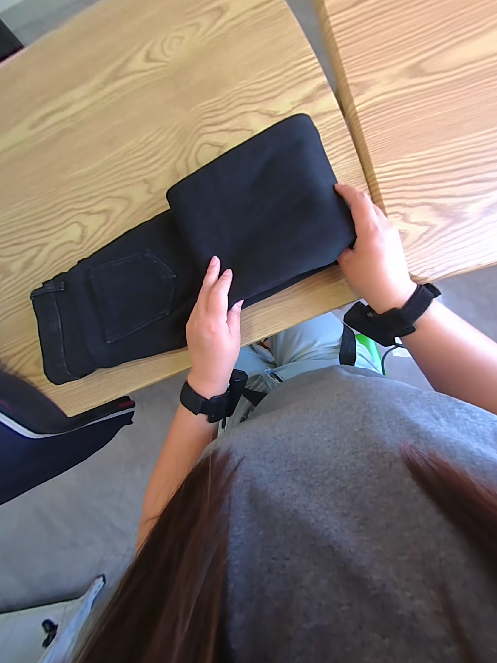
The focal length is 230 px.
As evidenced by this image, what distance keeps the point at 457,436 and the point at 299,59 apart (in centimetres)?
49.6

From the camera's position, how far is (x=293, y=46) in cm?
33.1

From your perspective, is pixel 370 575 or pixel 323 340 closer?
pixel 370 575

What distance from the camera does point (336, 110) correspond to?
32.4 cm

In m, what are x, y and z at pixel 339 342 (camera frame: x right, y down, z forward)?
(0.199, 0.024, 0.501)

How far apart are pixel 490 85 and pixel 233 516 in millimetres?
568

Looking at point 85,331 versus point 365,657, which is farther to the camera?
point 85,331

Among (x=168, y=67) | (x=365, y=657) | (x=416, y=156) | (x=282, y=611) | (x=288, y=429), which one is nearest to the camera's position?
(x=365, y=657)

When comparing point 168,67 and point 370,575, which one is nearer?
point 370,575

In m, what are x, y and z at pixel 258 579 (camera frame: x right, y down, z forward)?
(0.006, 0.146, 0.136)

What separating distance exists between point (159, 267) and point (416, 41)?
1.491ft

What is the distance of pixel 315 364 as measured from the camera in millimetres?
469

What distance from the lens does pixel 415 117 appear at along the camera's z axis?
0.305 metres

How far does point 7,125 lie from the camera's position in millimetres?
393

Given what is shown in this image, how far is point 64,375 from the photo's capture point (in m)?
0.316

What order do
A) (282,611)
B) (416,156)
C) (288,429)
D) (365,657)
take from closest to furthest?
(365,657)
(282,611)
(288,429)
(416,156)

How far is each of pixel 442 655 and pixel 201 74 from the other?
58.3 cm

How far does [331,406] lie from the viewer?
8.19 inches

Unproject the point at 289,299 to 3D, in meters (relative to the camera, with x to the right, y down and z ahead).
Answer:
(0.059, -0.046, 0.331)

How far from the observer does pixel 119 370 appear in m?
0.356

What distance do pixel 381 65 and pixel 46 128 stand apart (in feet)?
1.722

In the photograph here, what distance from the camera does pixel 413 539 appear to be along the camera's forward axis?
0.123m

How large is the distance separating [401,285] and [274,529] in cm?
26.0
